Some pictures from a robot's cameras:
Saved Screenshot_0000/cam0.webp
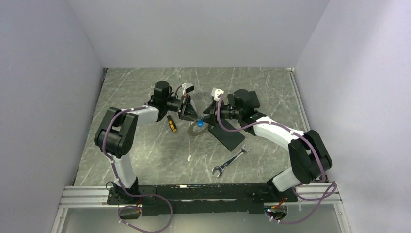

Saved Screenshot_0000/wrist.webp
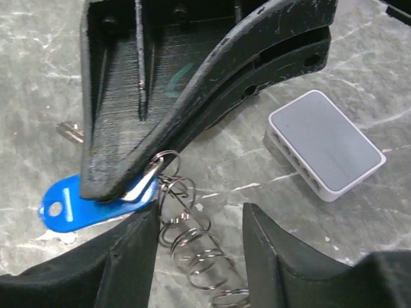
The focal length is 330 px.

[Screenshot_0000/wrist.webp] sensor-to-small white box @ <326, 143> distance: 0.319 m
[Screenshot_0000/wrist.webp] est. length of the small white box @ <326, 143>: 0.105 m
